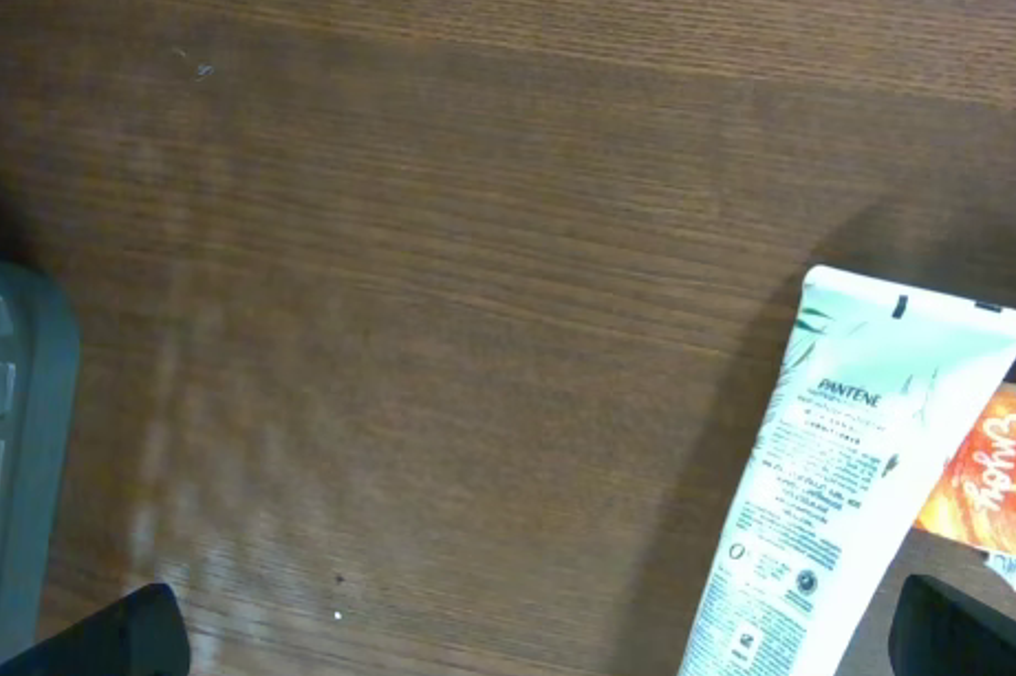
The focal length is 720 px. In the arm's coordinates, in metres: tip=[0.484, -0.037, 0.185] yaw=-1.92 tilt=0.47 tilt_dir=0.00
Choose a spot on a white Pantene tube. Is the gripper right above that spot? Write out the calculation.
White Pantene tube: pixel (902, 353)
Where the gripper would land: (623, 442)
Offset right in the image ≈ 0.092 m
Offset up in the image ≈ 0.037 m
Image right, in the arm's axes = (cos(yaw), sin(yaw)) = (cos(-1.92), sin(-1.92)) = (-0.342, -0.940)
Image up, in the arm's axes = (-sin(yaw), cos(yaw)) = (0.940, -0.342)
Move = offset right × image right + offset up × image up = 0.092 × (-0.342, -0.940) + 0.037 × (0.940, -0.342) = (0.003, -0.099) m
New position = tip + move = (0.484, -0.037) + (0.003, -0.099) = (0.487, -0.136) m
Distance to move = √(0.003² + (-0.099)²) = 0.099 m
Lined up (within 0.02 m)? 0.099 ≥ 0.02, so no
